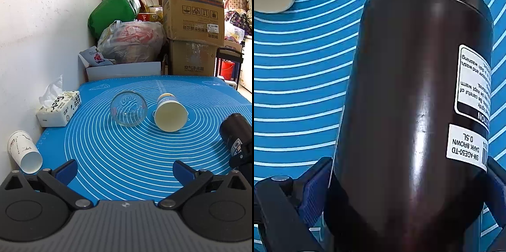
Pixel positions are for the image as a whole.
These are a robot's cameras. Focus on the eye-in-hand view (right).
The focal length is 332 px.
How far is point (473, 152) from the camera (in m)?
0.11
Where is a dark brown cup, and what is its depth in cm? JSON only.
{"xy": [416, 113], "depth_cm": 10.7}
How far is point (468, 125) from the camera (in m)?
0.11
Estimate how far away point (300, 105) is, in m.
0.20
